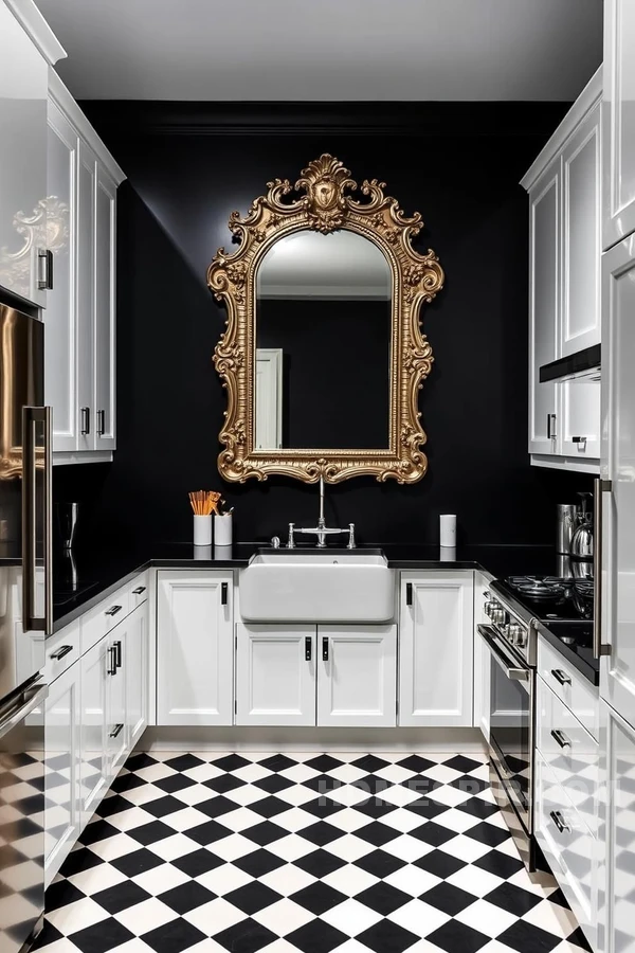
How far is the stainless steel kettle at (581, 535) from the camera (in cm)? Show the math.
Opposite edges: (582, 493), (581, 578)
Real size ≈ 33.5 cm
Apparent size = √((582 - 581)² + (578 - 493)²) = 85 px
Focal length ≈ 810 px
Depth = focal length · real size / apparent size = 810 · 33.5 / 85 = 319.2 cm
